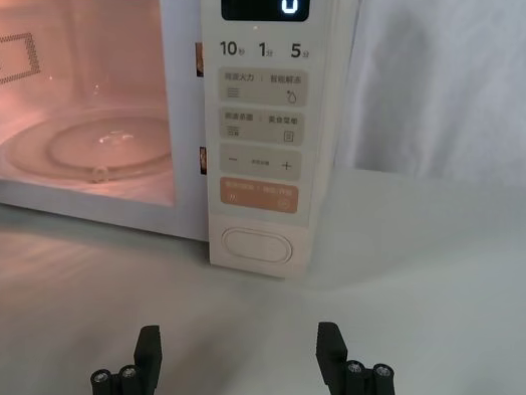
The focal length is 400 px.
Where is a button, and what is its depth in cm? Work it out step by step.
Pixel: (271, 247)
Edges: (221, 238), (292, 251)
Size in the image = √((292 - 221)² + (251 - 238)²) = 72 px
Physical size ≈ 5.7 cm
Distance = focal length · physical size / size in the image = 400 · 5.7 / 72 = 31.7 cm
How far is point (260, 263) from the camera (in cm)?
32.5
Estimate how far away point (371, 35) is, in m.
0.524
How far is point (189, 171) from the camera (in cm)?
30.2
